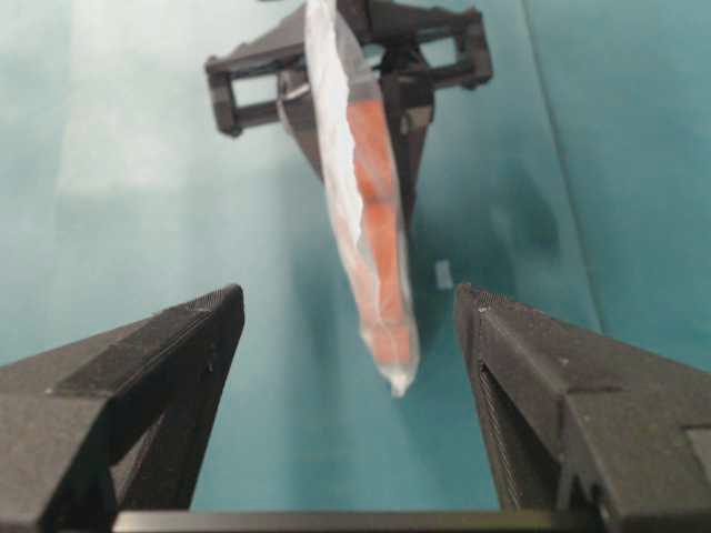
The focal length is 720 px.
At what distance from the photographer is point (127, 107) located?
1.629 ft

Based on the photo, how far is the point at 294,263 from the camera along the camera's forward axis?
439mm

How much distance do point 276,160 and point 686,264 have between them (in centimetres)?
25.7

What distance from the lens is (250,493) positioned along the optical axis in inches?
15.34

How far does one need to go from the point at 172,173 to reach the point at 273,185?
6.9 cm

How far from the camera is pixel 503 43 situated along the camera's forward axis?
488 mm

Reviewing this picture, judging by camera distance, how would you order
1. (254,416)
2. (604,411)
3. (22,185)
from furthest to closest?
(22,185), (254,416), (604,411)

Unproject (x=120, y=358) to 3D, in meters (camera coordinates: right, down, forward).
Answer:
(-0.032, 0.011, 0.100)

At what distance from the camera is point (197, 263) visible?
445 millimetres

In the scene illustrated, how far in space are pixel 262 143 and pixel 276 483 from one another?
0.22 metres

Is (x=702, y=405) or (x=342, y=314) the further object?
(x=342, y=314)

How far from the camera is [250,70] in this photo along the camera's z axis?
38.2 cm

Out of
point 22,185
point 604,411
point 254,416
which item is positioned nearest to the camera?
point 604,411

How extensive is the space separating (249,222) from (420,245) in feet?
0.35

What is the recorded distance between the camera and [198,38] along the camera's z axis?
0.51 m

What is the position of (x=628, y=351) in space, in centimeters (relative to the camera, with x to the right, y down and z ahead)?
(3.9, 1.0, 10.0)

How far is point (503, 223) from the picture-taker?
436mm

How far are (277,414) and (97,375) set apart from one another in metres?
0.32

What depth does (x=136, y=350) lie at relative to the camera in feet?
0.34

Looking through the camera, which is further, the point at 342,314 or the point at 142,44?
the point at 142,44

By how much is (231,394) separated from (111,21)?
0.979 feet

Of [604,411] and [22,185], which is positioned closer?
[604,411]

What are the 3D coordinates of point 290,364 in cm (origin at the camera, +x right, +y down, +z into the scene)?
(-3.5, 5.0, 41.5)
